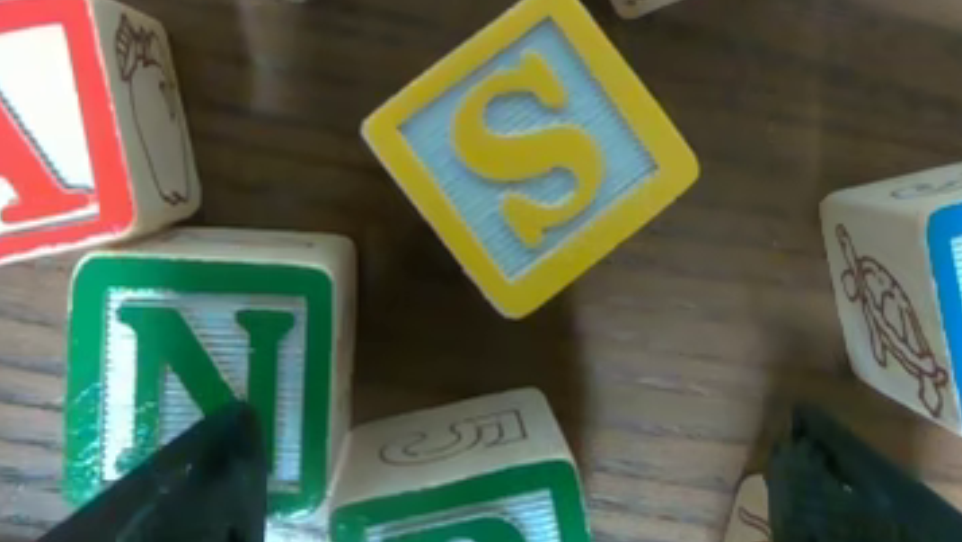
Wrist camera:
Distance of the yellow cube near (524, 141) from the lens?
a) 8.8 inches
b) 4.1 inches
b)
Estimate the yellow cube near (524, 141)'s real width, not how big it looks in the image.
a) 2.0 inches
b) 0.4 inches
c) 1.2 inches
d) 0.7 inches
c)
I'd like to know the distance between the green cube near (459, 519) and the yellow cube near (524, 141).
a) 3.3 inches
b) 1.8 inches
b)
